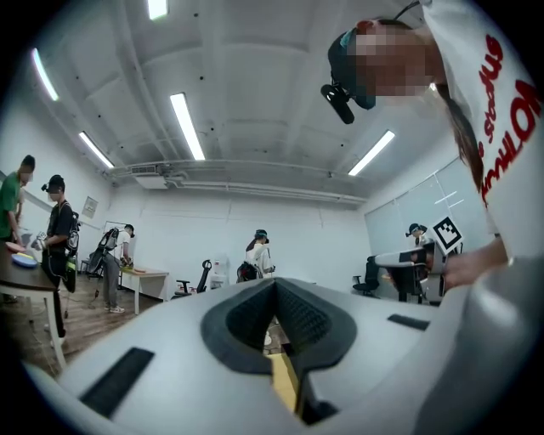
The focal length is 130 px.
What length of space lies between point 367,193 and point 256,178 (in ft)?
10.09

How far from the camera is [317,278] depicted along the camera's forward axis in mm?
2615

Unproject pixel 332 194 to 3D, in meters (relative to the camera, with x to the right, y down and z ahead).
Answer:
(1.424, -0.535, 2.824)

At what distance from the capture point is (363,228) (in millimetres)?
3154

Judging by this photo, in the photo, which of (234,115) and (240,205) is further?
(240,205)

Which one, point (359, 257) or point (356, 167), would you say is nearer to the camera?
point (356, 167)

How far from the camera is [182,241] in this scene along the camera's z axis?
8.034 feet

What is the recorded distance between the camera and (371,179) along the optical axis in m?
2.71

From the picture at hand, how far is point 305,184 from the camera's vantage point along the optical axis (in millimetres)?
3341

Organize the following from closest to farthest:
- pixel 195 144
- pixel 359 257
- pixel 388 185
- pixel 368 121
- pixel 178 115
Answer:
1. pixel 178 115
2. pixel 195 144
3. pixel 368 121
4. pixel 388 185
5. pixel 359 257

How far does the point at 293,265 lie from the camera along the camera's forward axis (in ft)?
8.69

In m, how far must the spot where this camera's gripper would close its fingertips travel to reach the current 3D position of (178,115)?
2.02

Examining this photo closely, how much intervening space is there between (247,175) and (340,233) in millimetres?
2816

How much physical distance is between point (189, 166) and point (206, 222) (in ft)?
4.52

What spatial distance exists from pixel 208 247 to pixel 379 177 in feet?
14.34

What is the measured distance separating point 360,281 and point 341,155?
128.71 inches

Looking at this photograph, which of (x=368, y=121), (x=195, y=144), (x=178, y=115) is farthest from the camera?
(x=368, y=121)

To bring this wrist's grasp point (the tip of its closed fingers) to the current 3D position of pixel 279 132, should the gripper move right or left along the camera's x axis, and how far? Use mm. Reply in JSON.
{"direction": "right", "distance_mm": 135}

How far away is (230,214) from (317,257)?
87.51 inches

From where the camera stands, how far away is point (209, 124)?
6.665 feet

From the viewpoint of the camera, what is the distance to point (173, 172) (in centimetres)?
242.2

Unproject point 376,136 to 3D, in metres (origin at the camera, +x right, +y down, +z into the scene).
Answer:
(2.373, -1.828, 2.132)

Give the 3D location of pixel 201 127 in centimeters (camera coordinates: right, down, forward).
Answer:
(-139.5, -178.7, 204.7)

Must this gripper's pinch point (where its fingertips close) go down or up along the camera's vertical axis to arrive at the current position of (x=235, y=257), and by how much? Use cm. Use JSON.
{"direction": "down", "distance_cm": 80.4}

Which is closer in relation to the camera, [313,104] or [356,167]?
[313,104]

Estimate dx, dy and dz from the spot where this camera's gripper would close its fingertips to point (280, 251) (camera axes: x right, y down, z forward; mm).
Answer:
(162, 709, 2598)

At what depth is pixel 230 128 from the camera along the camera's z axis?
7.238ft
